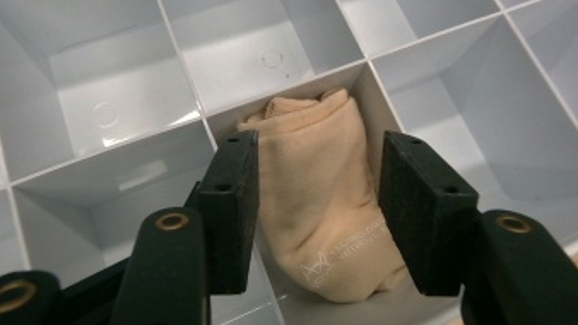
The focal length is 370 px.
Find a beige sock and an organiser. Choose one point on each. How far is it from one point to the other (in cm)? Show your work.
Beige sock: pixel (334, 250), depth ≈ 13.0 cm
Organiser: pixel (113, 41), depth ≈ 18.5 cm
Gap across the image ≈ 13.5 cm
Depth gap = 18.5 - 13.0 = 5.5 cm
Distance = √(gap across the image² + depth gap²) = √(13.5² + 5.5²) = 14.6 cm
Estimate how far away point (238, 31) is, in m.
0.194
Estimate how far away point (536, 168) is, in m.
0.156
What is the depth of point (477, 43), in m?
0.161
